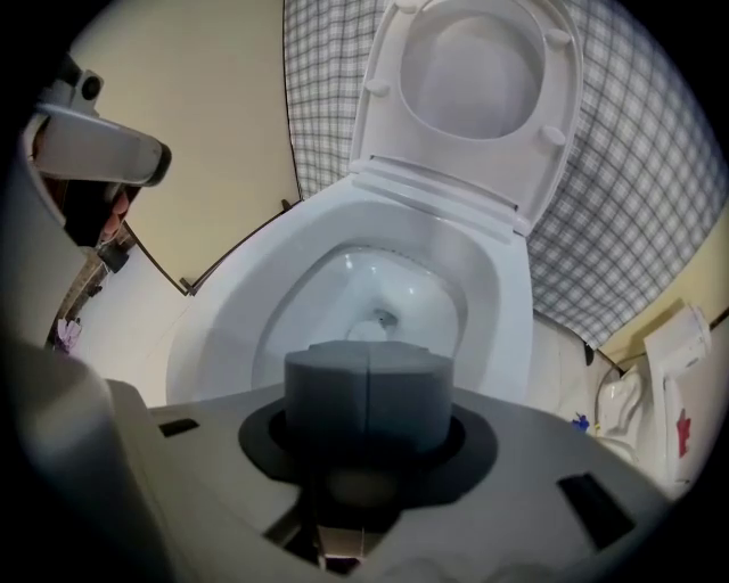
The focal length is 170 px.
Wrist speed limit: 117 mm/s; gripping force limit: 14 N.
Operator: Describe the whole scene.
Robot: A white toilet with its lid and seat raised stands in the middle, with grey gripper parts in front of it. Behind it are a grey and white checkered cloth and a pale yellow panel. The floor is light, and some small items are visible at the left and right edges.
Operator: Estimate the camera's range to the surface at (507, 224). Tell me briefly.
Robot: About 0.234m from the camera.
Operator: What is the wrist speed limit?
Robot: The wrist speed limit is 117 mm/s.
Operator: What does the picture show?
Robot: A wide-angle view looks down past a grey gripper at an open white toilet in a small space with a checkered curtain behind it.
